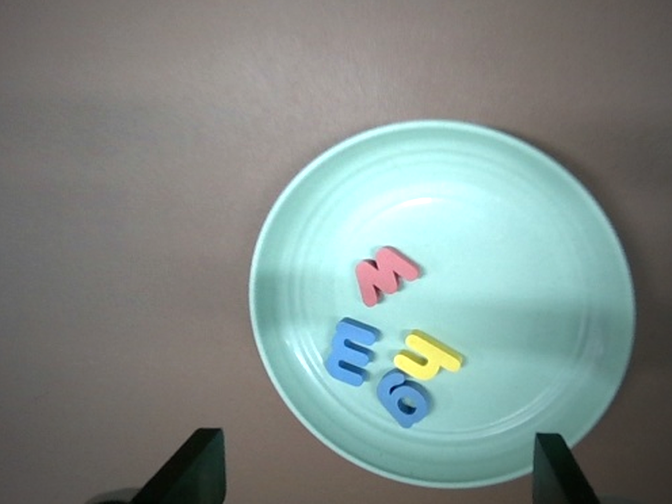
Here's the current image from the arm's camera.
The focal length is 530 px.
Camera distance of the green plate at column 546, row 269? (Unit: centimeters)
roughly 27.5 cm
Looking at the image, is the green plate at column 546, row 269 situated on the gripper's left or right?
right
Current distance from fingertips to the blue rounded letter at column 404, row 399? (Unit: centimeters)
roughly 14.7 cm
